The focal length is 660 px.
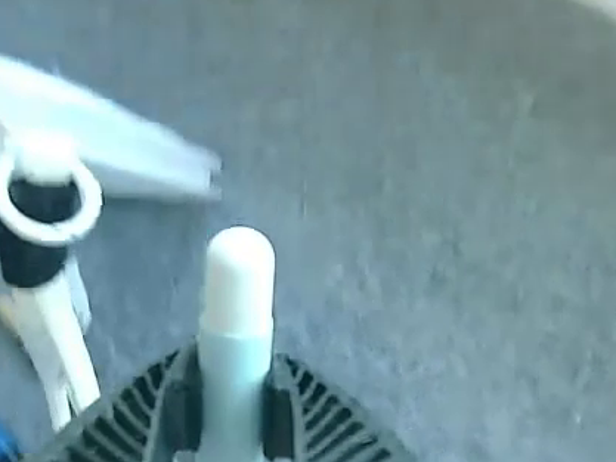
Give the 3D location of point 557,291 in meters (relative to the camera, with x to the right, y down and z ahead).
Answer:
(0.130, 0.032, 0.357)

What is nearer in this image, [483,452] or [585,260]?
[483,452]

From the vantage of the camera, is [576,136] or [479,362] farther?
[576,136]

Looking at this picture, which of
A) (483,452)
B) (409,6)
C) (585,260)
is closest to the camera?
(483,452)

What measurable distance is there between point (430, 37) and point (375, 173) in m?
0.113

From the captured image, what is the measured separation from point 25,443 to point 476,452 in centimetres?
20.8

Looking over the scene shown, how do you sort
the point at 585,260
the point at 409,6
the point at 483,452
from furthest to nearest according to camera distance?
the point at 409,6, the point at 585,260, the point at 483,452

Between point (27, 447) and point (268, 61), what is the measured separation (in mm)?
260

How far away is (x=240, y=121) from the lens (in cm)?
39.4

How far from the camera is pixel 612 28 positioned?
449mm

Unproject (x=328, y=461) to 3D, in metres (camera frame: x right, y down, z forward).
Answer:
(0.003, 0.035, 0.100)

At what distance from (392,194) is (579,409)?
0.473ft

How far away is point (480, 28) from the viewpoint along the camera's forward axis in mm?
442

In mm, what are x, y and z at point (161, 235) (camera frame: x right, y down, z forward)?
(-78, 2, 353)

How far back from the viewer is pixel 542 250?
0.368m

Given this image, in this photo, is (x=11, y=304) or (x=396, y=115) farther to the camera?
(x=396, y=115)

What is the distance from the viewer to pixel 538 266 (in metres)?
0.363

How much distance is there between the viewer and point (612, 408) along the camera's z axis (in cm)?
32.8

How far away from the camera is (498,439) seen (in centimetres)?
31.5

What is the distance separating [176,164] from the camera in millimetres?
371

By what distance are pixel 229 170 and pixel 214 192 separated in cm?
1.7

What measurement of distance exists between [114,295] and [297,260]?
96 millimetres

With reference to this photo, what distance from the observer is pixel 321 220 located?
0.365 m
